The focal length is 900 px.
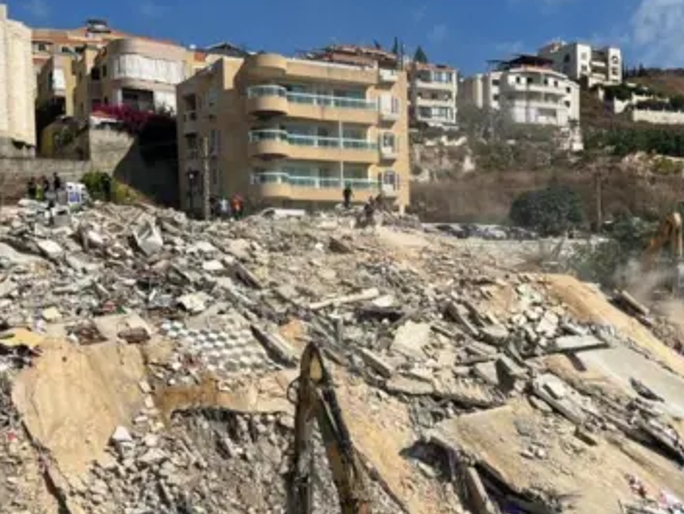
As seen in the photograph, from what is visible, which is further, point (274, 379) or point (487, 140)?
point (487, 140)

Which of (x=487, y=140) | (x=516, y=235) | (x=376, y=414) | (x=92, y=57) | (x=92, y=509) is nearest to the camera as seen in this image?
(x=92, y=509)

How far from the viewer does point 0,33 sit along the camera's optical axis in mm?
35928

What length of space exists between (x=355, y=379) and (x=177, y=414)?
3.28 meters

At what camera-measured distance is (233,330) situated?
16.4 metres

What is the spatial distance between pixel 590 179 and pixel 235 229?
34548 millimetres

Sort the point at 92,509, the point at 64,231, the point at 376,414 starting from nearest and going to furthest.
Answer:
the point at 92,509 < the point at 376,414 < the point at 64,231

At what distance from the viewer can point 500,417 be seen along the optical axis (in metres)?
14.6

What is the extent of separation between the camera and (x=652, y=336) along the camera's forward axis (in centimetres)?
2200

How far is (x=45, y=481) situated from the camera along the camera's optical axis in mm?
12262

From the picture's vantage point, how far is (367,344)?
17310 mm

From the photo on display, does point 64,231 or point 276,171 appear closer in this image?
point 64,231

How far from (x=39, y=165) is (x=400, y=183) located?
558 inches

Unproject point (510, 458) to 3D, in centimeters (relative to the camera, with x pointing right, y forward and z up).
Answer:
(263, 1376, -314)

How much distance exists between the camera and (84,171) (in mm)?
33176

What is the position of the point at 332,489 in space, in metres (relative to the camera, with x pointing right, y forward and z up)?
(-0.14, 13.17, -3.47)

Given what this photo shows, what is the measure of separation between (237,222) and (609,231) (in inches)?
611

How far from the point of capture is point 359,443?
13.7 metres

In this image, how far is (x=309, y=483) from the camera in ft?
35.0

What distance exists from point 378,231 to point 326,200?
28.4ft

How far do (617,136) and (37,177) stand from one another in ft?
147

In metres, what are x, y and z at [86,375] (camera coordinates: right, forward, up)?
(-4.08, 14.19, -1.89)
